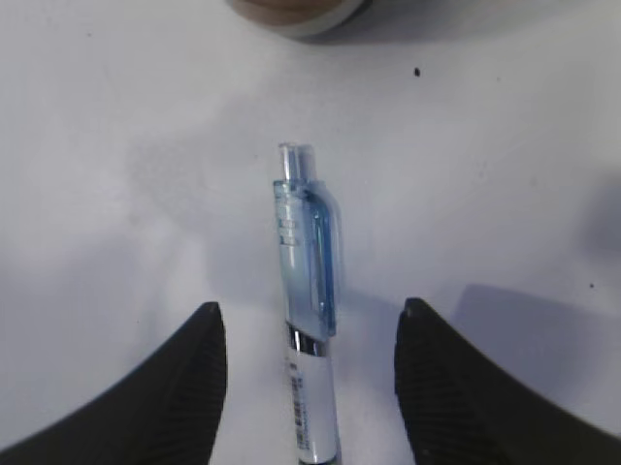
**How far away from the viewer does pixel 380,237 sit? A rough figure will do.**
~6in.

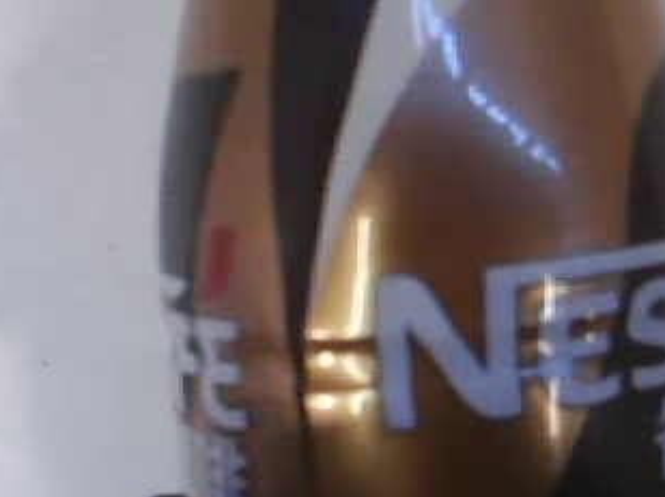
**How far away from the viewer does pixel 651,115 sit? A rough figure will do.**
~4in.

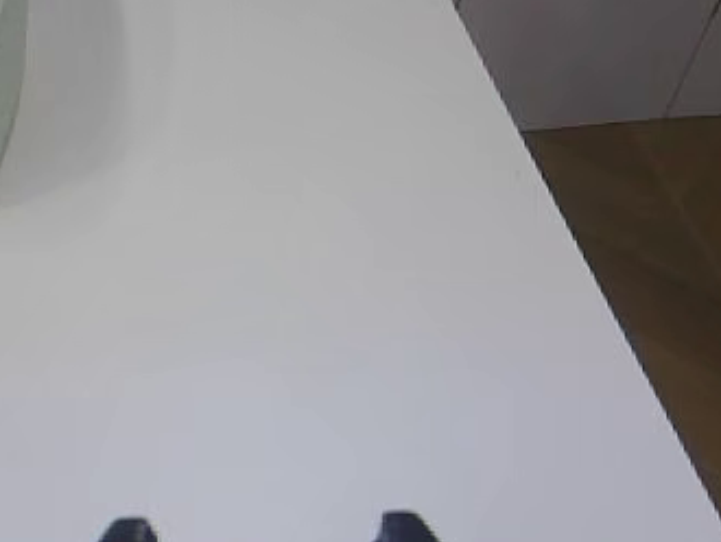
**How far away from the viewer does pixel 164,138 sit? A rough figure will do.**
~21in.

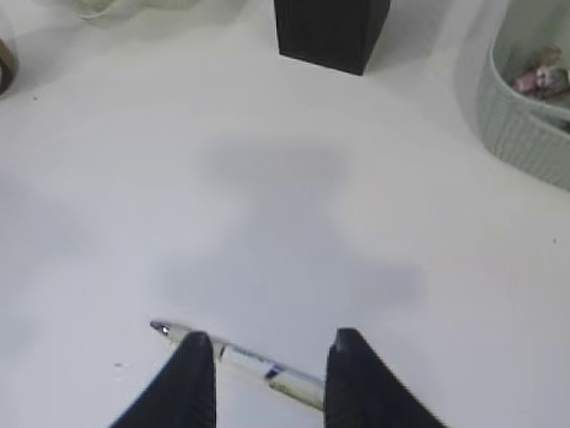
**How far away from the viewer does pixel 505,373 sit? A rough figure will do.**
~15in.

